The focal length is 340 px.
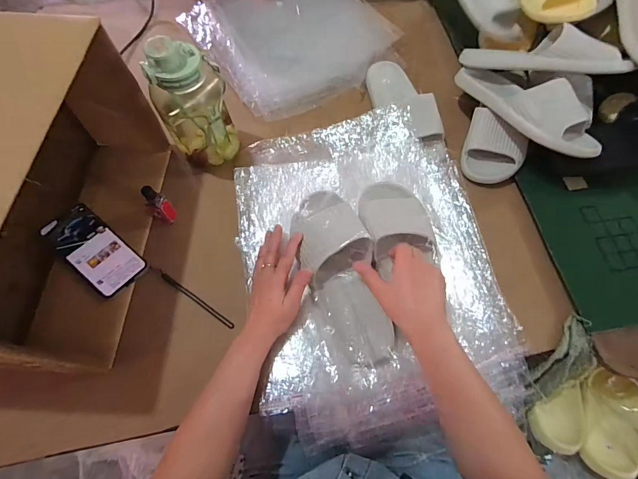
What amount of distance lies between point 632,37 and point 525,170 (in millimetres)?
258

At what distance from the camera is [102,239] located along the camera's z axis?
21.07 inches

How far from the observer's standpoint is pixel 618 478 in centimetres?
50.7

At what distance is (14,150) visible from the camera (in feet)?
1.383

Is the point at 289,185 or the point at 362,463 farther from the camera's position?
the point at 289,185

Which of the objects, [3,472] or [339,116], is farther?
[3,472]

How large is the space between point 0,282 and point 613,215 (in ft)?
3.057

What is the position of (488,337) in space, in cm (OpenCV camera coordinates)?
(24.2, 13.9, 48.1)

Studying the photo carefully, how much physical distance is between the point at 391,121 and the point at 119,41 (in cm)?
73.8

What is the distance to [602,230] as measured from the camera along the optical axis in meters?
0.550

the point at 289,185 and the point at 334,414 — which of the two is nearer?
the point at 334,414

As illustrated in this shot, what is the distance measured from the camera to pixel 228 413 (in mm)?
422

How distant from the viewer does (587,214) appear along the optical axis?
1.856 feet

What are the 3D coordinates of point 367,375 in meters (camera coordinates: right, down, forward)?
(0.068, 0.186, 0.467)

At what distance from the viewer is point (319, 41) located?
755mm

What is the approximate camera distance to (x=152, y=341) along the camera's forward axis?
525 mm

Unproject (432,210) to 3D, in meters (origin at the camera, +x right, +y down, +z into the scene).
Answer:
(0.189, -0.048, 0.561)

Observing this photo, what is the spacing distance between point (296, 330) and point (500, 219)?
39.3 cm

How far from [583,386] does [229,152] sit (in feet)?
2.416

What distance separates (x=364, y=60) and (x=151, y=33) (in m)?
0.466

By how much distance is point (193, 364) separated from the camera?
0.500 metres

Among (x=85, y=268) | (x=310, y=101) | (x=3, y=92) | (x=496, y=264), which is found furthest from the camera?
(x=310, y=101)

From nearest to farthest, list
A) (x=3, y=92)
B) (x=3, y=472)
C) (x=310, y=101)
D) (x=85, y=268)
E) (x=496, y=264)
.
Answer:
1. (x=3, y=92)
2. (x=85, y=268)
3. (x=496, y=264)
4. (x=310, y=101)
5. (x=3, y=472)
